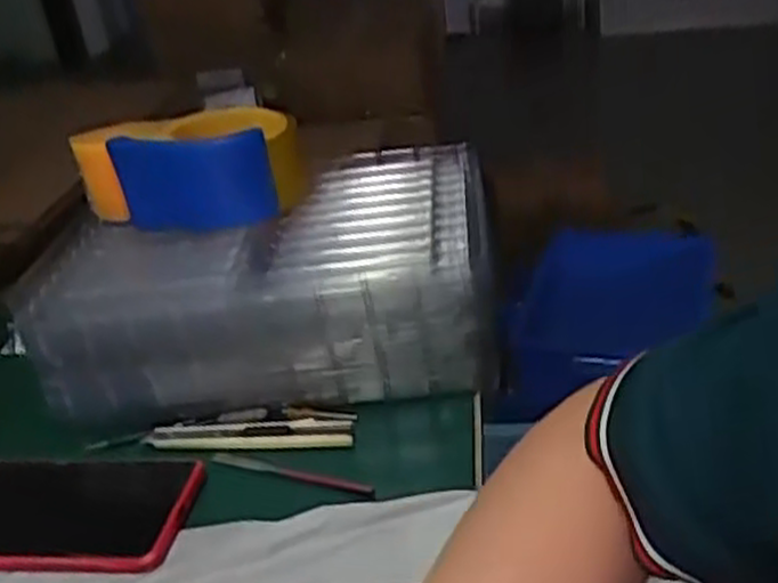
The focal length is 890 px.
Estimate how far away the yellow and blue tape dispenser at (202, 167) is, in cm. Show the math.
Opposite edges: (84, 189), (301, 156)
True size ≈ 14.9 cm
Size in pixels = √((301 - 84)² + (189 - 156)²) = 219 px
Distance = focal length × true size / size in pixels = 890 × 14.9 / 219 = 60.6 cm
